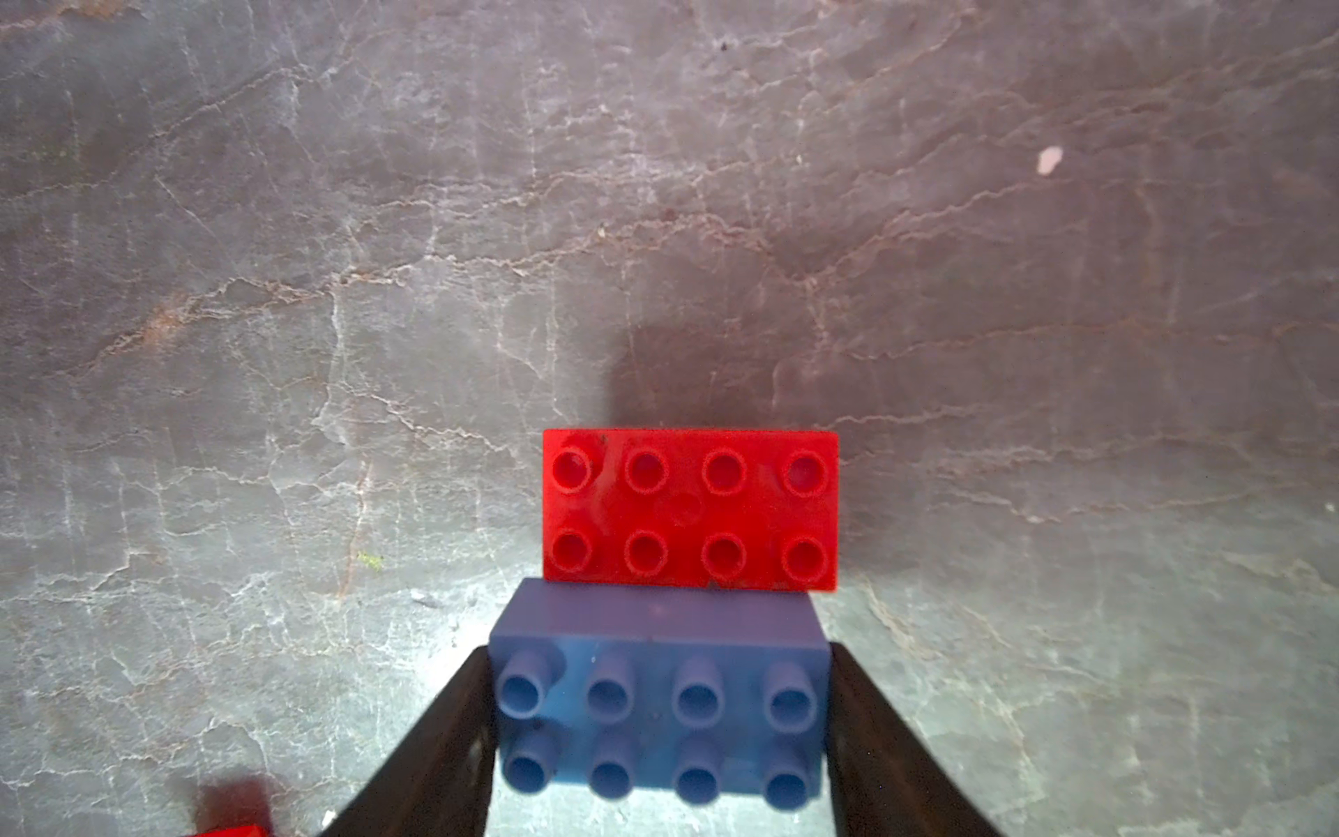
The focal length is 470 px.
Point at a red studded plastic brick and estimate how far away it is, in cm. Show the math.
Location: (667, 507)
Opposite edges: (543, 506), (837, 511)
Span in the image = √((837 − 543)² + (511 − 506)²) = 294 px
True span ≈ 6.3 cm
Distance from the camera = focal length × true span ÷ span in the image = 470 × 6.3 ÷ 294 = 10.1 cm
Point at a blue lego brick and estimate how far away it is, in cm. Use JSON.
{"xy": [657, 687], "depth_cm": 8.5}
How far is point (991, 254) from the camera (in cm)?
12.9
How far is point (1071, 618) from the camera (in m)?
0.13
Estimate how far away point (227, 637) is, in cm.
15.4
